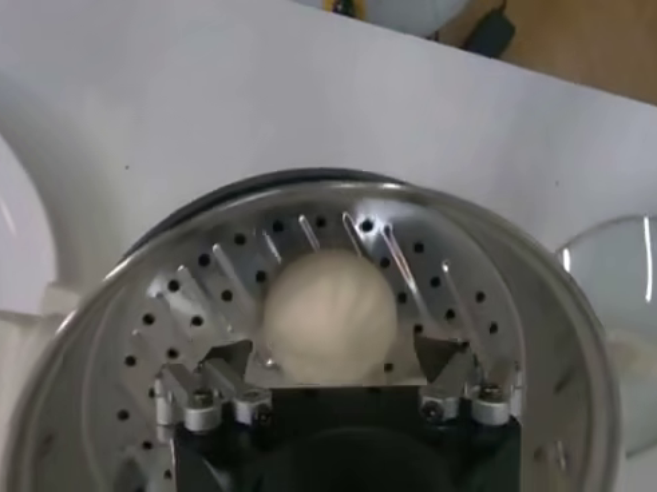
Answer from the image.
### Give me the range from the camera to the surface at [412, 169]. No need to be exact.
About 41 cm.

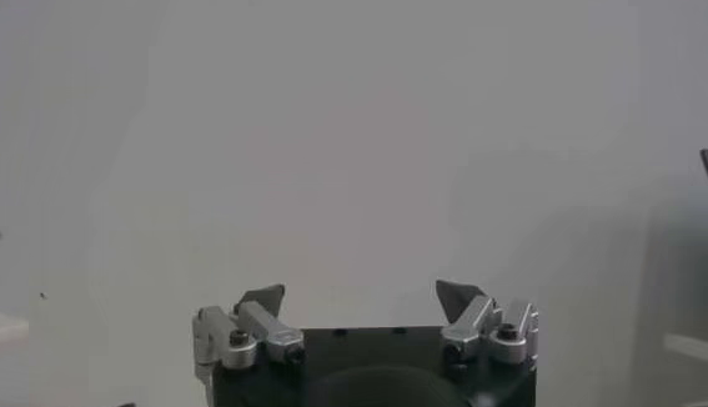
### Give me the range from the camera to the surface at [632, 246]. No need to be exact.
About 57 cm.

